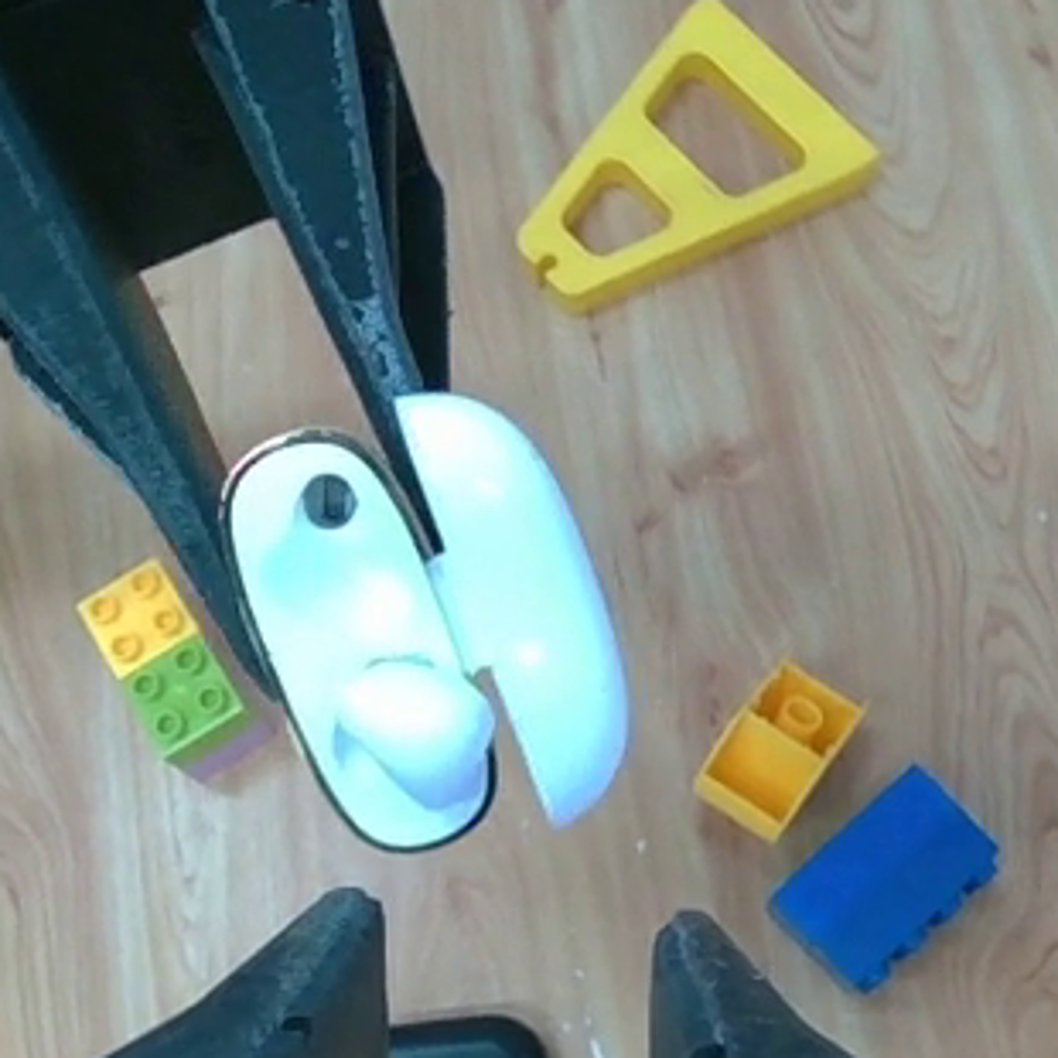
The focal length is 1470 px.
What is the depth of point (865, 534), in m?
0.521
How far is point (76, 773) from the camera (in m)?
0.520
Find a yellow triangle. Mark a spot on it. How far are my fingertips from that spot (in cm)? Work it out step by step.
Where the fingertips would meet: at (513, 930), depth ≈ 14.9 cm
Yellow triangle: at (711, 52), depth ≈ 55.2 cm
Forward = object depth - fingertip depth = 55.2 - 14.9 = 40.3 cm
Right of the fingertips ≈ 5.9 cm
Down from the fingertips ≈ -28.3 cm
Total distance = √(forward² + right² + down²) = √(40.3² + 5.9² + (-28.3)²) = 49.6 cm
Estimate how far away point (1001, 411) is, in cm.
52.8
